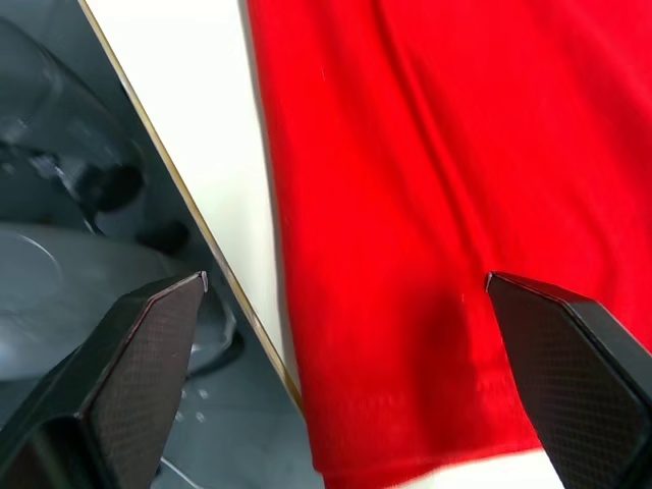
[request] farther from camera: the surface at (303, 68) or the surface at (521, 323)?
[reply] the surface at (303, 68)
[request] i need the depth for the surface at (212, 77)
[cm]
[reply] 14.5 cm
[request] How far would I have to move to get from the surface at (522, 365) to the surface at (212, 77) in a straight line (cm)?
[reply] 13.4 cm
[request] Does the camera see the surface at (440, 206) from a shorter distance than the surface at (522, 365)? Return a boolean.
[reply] false
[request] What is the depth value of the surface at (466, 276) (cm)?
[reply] 11.6 cm
